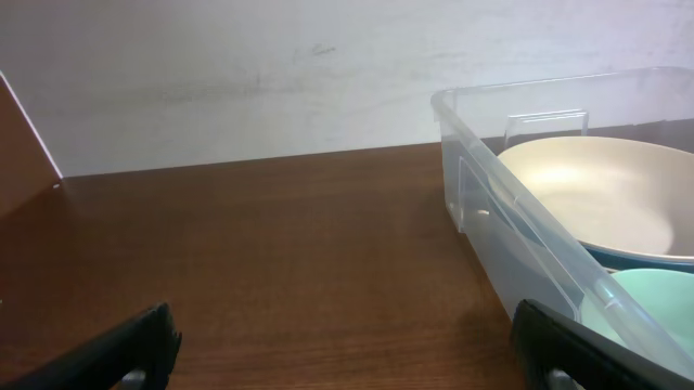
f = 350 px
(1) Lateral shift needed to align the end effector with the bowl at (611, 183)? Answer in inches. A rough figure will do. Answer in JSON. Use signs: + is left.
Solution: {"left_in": -11}
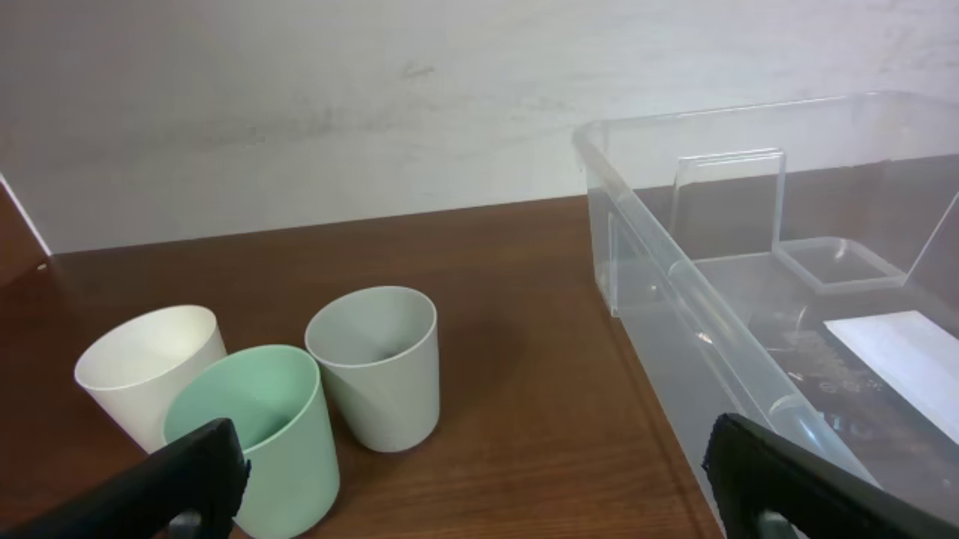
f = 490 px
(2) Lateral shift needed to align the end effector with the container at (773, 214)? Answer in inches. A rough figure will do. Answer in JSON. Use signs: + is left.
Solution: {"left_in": -10}
